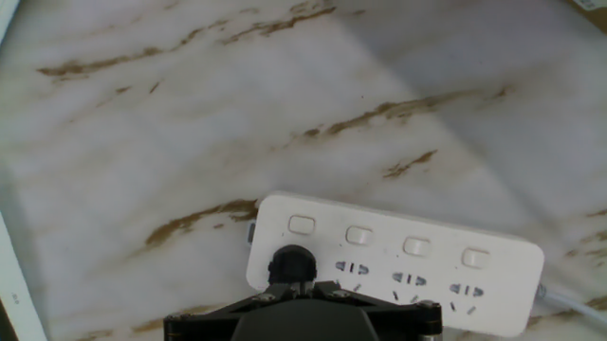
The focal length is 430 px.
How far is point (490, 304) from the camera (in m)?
0.307
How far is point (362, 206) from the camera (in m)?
0.328
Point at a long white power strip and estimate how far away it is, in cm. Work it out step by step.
Position in the image: (408, 260)
Edge pixels: (254, 237), (535, 292)
Apparent size = √((535 - 254)² + (292 - 237)²) = 286 px
Physical size ≈ 20.3 cm
Depth = focal length × physical size / apparent size = 430 × 20.3 / 286 = 30.5 cm
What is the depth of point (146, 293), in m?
0.339
